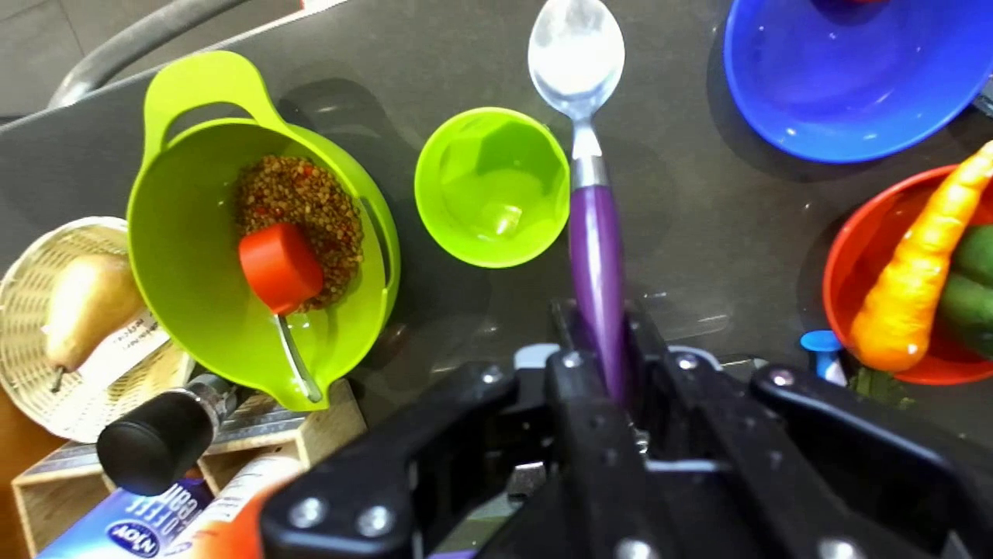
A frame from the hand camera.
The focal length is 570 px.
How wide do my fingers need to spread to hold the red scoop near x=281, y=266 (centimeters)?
About 5.1 cm
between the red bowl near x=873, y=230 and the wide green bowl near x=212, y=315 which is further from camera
The wide green bowl
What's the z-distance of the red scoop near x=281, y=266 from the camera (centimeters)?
About 39.7 cm
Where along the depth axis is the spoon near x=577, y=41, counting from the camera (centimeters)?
About 19.4 cm
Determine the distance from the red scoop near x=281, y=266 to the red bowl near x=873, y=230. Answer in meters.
About 0.394 m
